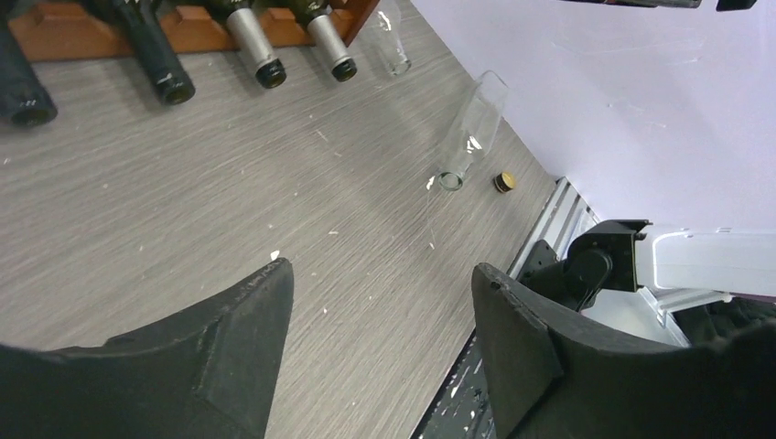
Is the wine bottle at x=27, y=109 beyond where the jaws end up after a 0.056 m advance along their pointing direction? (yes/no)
Yes
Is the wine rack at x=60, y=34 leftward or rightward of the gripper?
left
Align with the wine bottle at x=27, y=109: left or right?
left
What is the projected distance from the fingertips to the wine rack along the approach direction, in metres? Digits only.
0.202
